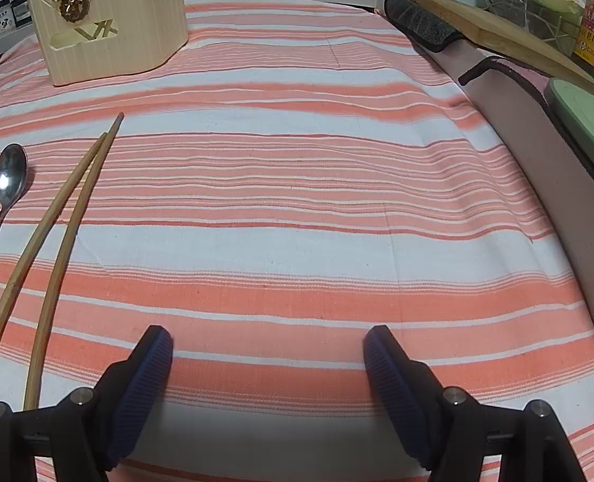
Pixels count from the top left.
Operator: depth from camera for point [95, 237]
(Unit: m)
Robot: About 0.143 m from the camera.
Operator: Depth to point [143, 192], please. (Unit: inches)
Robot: About 6.5 in.
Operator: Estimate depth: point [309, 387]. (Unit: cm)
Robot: 10.8 cm from the camera.
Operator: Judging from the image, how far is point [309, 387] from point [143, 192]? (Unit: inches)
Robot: My estimate is 5.2 in.
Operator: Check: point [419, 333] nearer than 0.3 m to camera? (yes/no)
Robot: Yes
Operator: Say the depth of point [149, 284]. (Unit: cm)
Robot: Approximately 13.0 cm.
